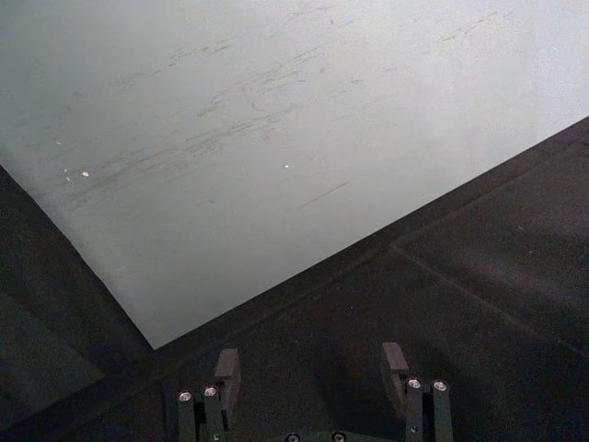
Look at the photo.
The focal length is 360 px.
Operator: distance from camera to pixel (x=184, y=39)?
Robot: Estimated at 57.8 centimetres.
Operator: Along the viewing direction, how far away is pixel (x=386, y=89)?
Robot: That's 72.1 centimetres.
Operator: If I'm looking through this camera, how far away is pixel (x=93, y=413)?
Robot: Roughly 34.6 centimetres.
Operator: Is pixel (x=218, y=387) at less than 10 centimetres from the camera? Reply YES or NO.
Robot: NO
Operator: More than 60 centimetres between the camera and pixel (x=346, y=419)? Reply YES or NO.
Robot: NO
